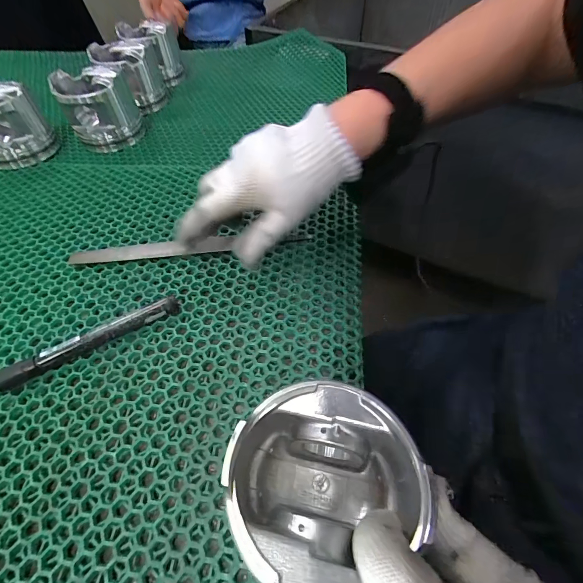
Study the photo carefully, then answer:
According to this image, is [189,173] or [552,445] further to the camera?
[189,173]

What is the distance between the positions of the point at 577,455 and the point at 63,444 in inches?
12.70

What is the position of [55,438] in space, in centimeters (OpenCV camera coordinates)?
(-17.0, 10.6, 22.7)

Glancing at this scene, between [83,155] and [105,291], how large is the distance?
0.868 feet

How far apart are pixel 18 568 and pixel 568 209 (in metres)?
0.941

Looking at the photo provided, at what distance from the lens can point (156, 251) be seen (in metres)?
0.323

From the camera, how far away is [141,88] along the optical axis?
493mm

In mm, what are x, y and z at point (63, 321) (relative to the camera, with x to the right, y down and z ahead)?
(-207, 28, 285)

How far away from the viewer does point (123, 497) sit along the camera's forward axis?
0.676 feet

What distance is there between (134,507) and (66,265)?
0.785 ft

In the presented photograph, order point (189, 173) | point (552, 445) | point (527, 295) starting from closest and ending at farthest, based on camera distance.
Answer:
point (552, 445) < point (189, 173) < point (527, 295)

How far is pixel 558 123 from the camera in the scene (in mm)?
552

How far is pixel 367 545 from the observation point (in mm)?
129

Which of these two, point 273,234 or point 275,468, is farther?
point 273,234

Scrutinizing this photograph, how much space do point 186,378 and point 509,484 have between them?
0.839ft

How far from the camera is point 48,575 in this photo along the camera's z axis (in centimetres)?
18.3

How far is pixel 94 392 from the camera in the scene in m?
0.246

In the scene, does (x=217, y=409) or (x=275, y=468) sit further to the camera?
(x=217, y=409)

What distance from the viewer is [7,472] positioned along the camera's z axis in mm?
215

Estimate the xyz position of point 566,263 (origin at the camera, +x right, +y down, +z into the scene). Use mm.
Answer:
(616, -62, 741)

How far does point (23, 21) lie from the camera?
3.287 ft

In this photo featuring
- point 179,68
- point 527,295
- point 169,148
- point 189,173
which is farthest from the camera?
point 527,295

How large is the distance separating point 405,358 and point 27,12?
1467mm
